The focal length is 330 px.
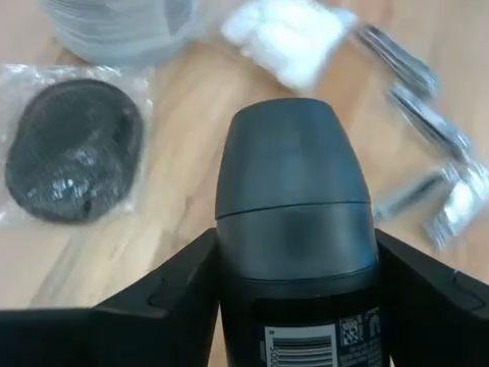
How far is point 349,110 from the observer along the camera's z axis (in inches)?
9.75

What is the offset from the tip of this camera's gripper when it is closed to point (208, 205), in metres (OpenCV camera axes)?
(-0.041, -0.006, 0.109)

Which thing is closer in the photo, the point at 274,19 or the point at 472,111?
the point at 274,19

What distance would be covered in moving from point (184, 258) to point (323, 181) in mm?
38

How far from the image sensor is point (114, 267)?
202 mm

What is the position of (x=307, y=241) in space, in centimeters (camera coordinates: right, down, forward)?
(1.4, 1.3, 7.4)

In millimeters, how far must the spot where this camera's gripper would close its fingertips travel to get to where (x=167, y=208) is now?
126

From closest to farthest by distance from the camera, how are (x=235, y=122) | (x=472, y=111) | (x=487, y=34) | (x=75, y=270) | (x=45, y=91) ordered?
(x=235, y=122) → (x=75, y=270) → (x=45, y=91) → (x=472, y=111) → (x=487, y=34)

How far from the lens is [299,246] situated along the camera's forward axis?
0.07 metres

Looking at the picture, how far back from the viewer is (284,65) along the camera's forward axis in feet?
0.75

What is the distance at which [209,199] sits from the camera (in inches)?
8.61

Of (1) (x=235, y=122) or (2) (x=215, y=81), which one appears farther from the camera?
(2) (x=215, y=81)

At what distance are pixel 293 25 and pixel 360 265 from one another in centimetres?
20.8

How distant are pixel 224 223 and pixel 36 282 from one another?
0.545 feet

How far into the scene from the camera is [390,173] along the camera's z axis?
236 millimetres

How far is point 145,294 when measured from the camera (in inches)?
2.49

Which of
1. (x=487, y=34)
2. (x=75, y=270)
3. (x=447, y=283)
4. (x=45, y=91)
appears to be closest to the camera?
(x=447, y=283)

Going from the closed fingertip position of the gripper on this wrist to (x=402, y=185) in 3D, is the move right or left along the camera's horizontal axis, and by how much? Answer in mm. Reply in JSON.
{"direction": "right", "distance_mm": 98}

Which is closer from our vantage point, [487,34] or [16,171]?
[16,171]

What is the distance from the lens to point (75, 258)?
0.20 metres

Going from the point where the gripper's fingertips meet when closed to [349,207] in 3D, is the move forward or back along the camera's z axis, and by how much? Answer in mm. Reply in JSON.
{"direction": "back", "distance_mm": 30}

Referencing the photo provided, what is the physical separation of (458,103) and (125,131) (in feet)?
0.85

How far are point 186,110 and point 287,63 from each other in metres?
0.08

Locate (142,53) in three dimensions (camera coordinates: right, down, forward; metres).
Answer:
(-0.068, -0.086, 0.225)

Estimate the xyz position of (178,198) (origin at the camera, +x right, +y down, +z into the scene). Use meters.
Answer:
(-0.042, 0.010, 0.217)

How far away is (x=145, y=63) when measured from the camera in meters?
0.23
